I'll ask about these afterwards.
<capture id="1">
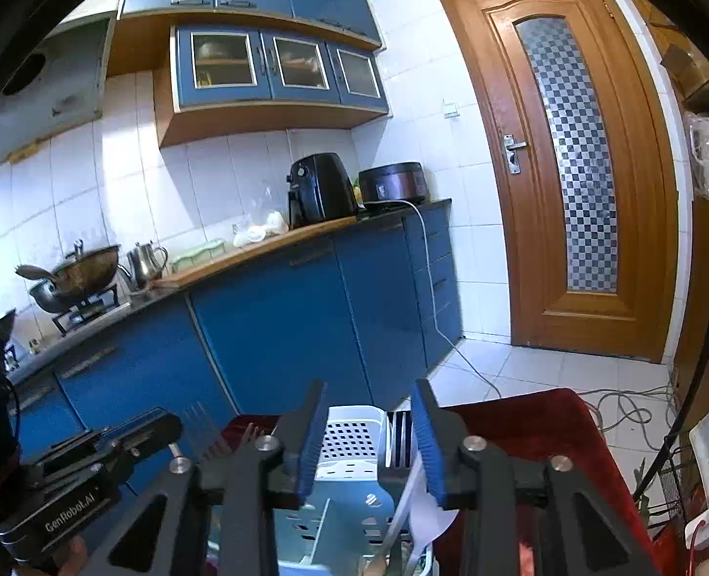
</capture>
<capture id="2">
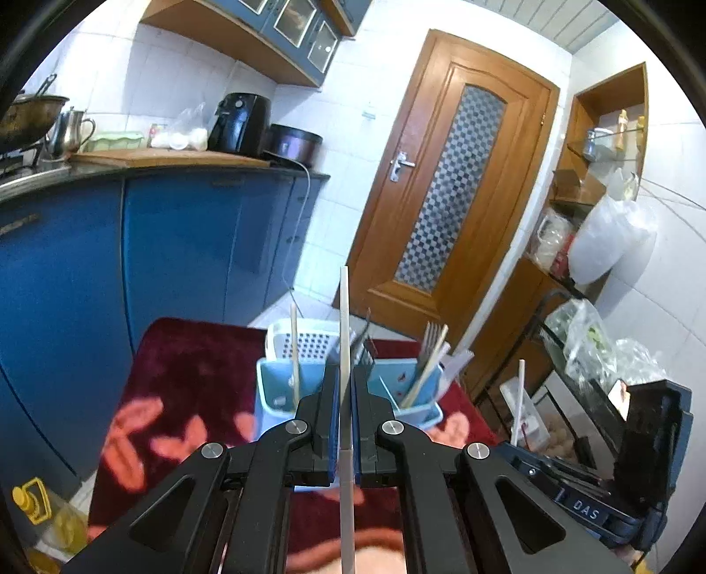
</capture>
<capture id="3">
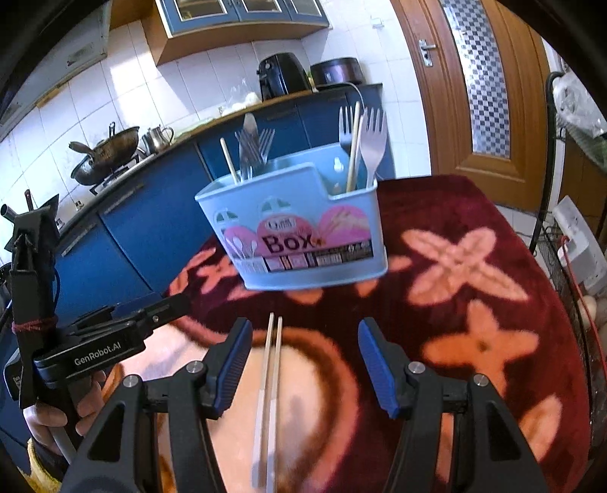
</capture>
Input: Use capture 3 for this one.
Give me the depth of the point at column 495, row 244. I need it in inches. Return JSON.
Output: {"value_in": 8.8}
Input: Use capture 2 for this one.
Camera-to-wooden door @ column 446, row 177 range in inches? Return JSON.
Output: {"value_in": 51.9}
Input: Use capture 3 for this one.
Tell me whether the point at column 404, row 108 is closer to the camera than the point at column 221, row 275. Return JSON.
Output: {"value": false}
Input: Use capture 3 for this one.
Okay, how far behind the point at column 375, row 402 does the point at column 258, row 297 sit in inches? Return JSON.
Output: {"value_in": 5.6}
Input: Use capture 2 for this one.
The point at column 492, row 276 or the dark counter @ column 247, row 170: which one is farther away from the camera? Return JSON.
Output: {"value": "point at column 492, row 276"}
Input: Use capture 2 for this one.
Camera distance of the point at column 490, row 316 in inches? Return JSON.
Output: {"value_in": 56.0}
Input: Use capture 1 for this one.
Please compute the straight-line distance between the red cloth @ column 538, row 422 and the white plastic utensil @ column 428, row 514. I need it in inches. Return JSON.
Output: {"value_in": 10.5}
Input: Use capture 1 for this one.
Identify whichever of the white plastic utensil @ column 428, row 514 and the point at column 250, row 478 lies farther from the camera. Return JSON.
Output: {"value": "white plastic utensil @ column 428, row 514"}
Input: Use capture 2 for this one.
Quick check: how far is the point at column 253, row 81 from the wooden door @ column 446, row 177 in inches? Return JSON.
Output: {"value_in": 48.0}
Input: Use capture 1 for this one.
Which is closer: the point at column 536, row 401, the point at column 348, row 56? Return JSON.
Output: {"value": "point at column 536, row 401"}
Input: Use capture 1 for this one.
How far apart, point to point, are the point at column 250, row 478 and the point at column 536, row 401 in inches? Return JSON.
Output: {"value_in": 15.8}
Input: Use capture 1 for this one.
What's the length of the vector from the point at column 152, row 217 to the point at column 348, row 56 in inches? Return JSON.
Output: {"value_in": 46.3}
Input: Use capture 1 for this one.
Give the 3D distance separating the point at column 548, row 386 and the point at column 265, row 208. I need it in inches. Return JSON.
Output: {"value_in": 53.5}
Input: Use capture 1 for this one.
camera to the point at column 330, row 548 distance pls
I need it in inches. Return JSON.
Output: {"value_in": 5.4}
